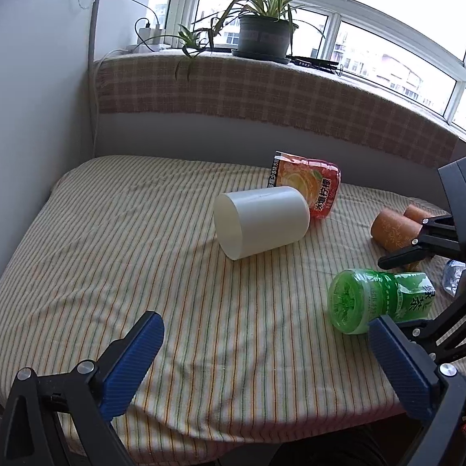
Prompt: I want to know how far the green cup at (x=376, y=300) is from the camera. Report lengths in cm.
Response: It's 20.7cm away.

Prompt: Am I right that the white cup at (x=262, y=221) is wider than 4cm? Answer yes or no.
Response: Yes

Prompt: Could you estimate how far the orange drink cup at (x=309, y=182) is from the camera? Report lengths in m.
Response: It's 0.323m away.

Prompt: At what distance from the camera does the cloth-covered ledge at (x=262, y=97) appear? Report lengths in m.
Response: I'd say 0.456m.

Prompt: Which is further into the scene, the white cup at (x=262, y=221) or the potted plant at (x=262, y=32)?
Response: The potted plant, I'd say.

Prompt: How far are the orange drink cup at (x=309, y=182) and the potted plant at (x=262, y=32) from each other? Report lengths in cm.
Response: Around 42.0cm.

